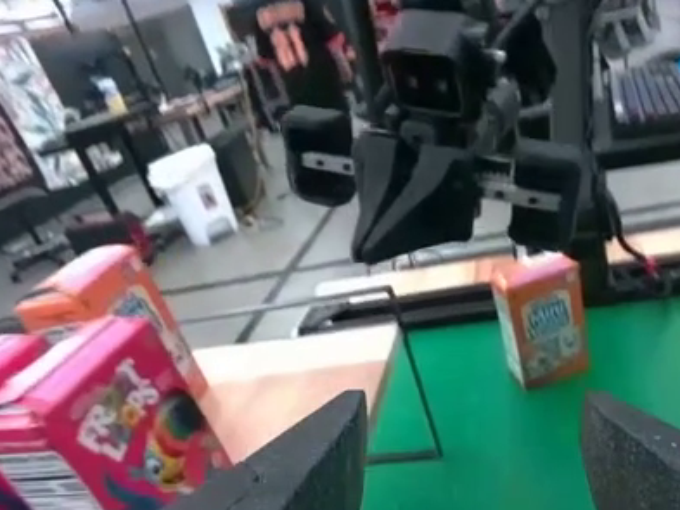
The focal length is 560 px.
what correction lines the end effector up with the red cereal box at column 90, row 429? horizontal and vertical
A rough figure will do.
Answer:
left 6 inches and down 3 inches
Is the orange cereal box at column 101, row 286 still farther away than 6.4 inches along the line the tool tip is pointing? (yes/no)
Answer:
yes
How far does the TCP still need to travel forward to reach the level of the red cereal box at column 90, row 429? A rough figure will do.
Answer:
4 inches
Sideways, where's the orange cereal box at column 101, row 286 compared to the fingertips? A rough figure will do.
Answer:
left 8 inches
